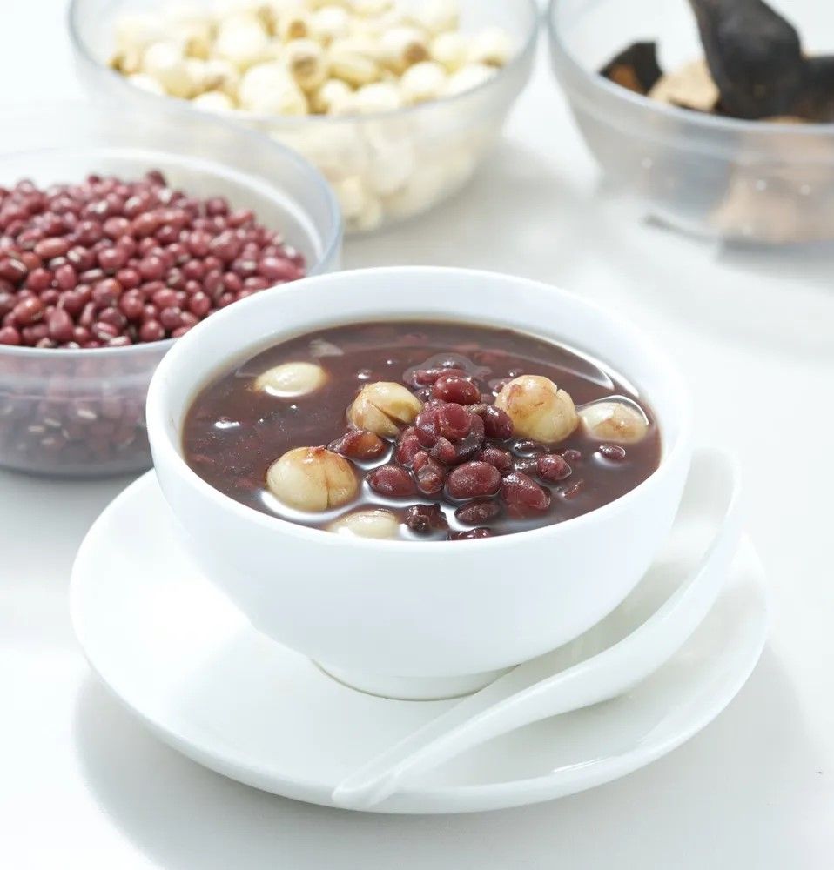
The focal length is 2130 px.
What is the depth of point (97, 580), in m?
0.502
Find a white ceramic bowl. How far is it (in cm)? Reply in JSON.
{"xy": [404, 580], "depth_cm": 43.0}
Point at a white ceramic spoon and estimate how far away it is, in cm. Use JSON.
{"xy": [583, 676], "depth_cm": 45.0}
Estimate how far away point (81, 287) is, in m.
0.595
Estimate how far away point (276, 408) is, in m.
0.486
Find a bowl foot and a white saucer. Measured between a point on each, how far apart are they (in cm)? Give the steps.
Bowl foot: at (412, 683), depth ~ 47.0 cm
White saucer: at (347, 727), depth ~ 46.5 cm
Gap across the image ~ 1.7 cm
Depth gap = 47.0 - 46.5 = 0.5 cm
Straight-line distance = sqrt(gap across the image**2 + depth gap**2) = sqrt(1.7**2 + 0.5**2) = 1.8 cm
